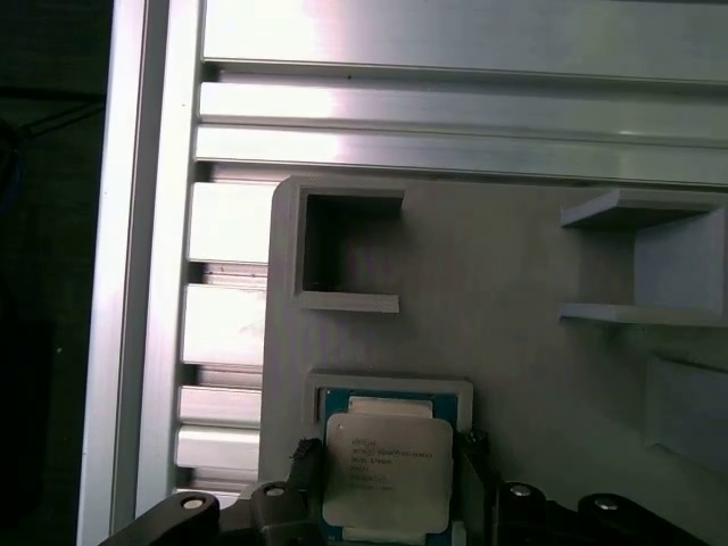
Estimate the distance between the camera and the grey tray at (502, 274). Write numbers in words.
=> seventeen centimetres
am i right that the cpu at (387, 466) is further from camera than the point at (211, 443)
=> no
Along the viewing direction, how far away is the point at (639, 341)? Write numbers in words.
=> sixteen centimetres
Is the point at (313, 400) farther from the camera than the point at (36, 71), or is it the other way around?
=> the point at (36, 71)
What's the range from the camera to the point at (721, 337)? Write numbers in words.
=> sixteen centimetres
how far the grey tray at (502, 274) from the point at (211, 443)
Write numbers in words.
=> thirteen centimetres
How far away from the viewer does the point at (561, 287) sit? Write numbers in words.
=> seventeen centimetres
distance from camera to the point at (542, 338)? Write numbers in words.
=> sixteen centimetres
